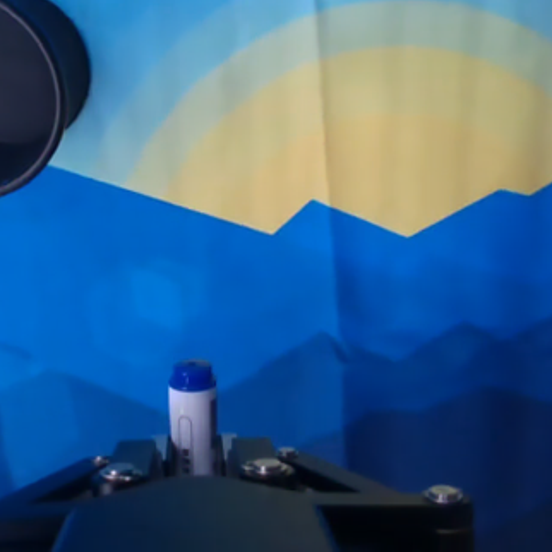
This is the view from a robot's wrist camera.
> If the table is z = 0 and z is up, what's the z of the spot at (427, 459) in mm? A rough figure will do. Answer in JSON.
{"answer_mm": 0}
